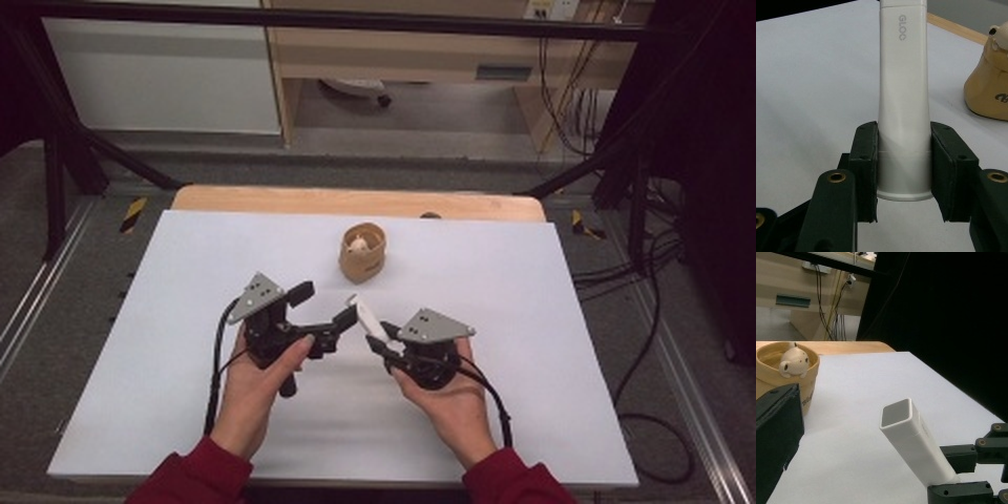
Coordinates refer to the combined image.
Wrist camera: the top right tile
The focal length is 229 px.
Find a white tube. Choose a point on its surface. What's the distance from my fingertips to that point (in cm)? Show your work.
Where the fingertips would meet: pixel (900, 143), depth ≈ 11.2 cm
White tube: pixel (903, 99), depth ≈ 7.9 cm
Ahead = object depth − fingertip depth = 7.9 − 11.2 = -3.3 cm
Right of the fingertips ≈ -0.2 cm
Down from the fingertips ≈ -1.8 cm
Distance = √(ahead² + right² + down²) = √((-3.3)² + (-0.2)² + (-1.8)²) = 3.8 cm
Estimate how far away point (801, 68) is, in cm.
31.0
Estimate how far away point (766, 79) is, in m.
0.29
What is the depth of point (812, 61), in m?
0.33
